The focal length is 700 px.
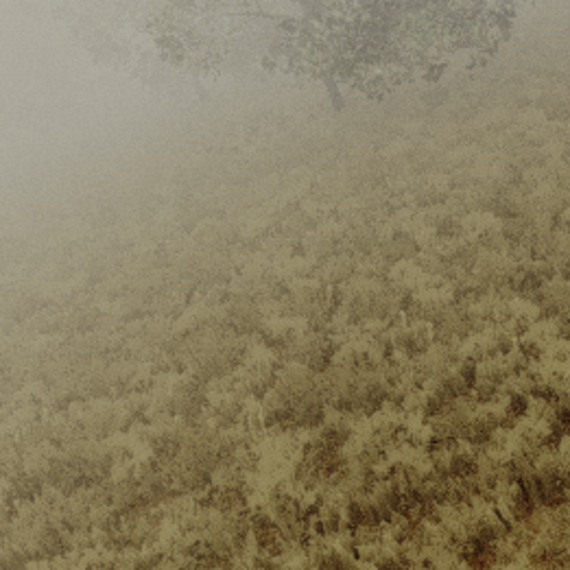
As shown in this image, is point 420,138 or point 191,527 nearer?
point 191,527

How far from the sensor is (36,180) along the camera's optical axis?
3056 centimetres

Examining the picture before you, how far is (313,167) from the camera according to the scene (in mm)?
16850

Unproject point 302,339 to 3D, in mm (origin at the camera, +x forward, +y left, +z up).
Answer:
(8708, -229, -580)

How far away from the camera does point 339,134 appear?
19.0 meters

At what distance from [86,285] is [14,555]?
765 cm

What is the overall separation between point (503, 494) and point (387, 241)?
197 inches

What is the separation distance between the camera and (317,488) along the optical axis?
671 centimetres

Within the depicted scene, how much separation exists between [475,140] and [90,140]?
28952 millimetres

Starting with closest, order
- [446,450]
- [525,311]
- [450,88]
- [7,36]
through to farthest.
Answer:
[446,450] < [525,311] < [450,88] < [7,36]

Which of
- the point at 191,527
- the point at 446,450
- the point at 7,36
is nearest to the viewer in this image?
the point at 446,450

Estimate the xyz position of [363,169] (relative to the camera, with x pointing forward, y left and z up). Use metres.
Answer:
(14.97, -1.73, 2.60)

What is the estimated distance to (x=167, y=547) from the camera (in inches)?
261

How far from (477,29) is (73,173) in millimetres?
18668

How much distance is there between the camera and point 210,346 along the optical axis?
30.9 feet

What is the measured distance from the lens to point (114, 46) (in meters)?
30.9

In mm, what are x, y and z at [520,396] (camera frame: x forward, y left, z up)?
(7053, -2318, -1020)

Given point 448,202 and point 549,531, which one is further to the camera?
point 448,202

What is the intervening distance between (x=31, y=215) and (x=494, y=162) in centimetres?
1602

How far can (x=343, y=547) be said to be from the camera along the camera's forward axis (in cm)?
606

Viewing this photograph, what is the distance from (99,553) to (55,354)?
5135 mm

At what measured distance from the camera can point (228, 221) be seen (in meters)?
15.7

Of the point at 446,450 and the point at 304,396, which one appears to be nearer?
the point at 446,450
